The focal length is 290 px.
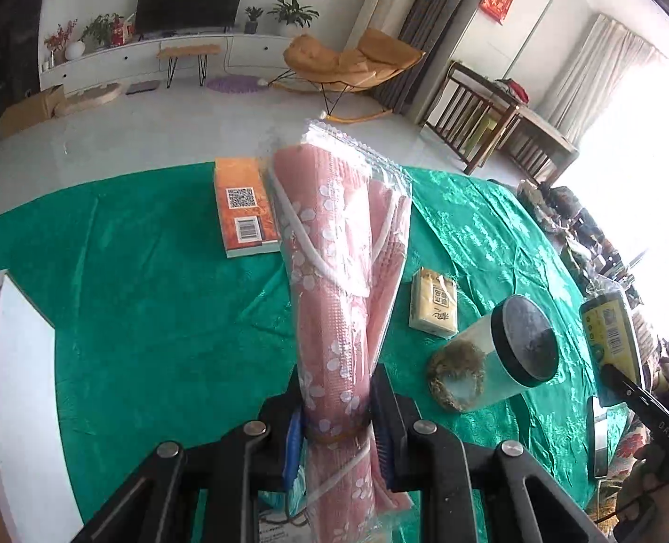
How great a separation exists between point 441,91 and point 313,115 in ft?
3.69

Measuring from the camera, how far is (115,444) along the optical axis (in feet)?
0.52

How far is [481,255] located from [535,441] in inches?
12.26

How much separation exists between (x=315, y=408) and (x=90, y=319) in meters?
0.27

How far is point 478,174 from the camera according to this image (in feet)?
6.47

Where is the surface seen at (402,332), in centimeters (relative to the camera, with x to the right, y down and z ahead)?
(7.6, 6.7, 31.2)

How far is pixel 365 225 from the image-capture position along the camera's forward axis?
109 millimetres

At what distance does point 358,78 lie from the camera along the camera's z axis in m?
1.44

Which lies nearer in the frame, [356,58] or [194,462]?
[194,462]

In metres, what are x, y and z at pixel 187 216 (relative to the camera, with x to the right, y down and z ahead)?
(-0.179, -0.070, 0.318)

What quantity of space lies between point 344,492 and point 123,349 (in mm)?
237

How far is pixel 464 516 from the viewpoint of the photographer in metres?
0.04

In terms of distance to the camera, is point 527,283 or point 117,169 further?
point 117,169

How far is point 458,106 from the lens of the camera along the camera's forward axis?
6.169ft

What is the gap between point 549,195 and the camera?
822 millimetres

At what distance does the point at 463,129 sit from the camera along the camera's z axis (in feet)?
6.32

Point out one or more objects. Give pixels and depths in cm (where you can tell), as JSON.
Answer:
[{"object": "white box", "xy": [19, 399]}, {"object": "black roll", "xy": [611, 334]}, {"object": "pink flowered roll", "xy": [338, 267], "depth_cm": 9.6}, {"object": "black lid", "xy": [529, 341], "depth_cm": 20.2}, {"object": "orange book", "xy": [244, 210], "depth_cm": 31.4}, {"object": "yellow packet", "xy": [433, 304], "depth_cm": 31.5}]

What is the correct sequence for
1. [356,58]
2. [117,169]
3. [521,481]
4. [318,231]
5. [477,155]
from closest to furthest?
[521,481]
[318,231]
[117,169]
[356,58]
[477,155]
